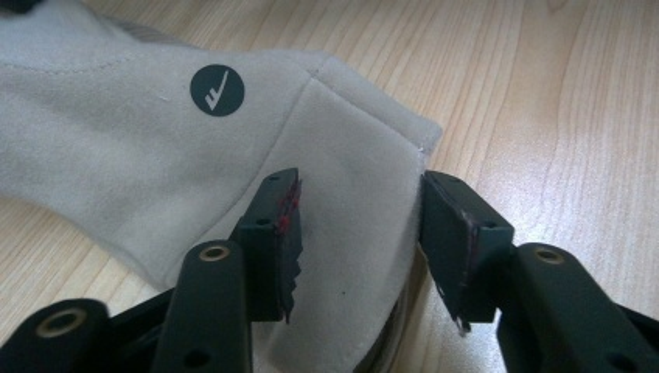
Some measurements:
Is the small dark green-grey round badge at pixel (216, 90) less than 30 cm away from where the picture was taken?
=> Yes.
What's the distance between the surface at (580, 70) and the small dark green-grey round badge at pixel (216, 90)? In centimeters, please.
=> 14.4 cm.
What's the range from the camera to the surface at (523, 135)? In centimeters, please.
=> 12.5 cm.
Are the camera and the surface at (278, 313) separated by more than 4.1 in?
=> No.
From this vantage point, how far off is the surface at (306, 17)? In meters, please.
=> 0.160 m.
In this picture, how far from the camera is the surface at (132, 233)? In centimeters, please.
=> 10.6 cm.
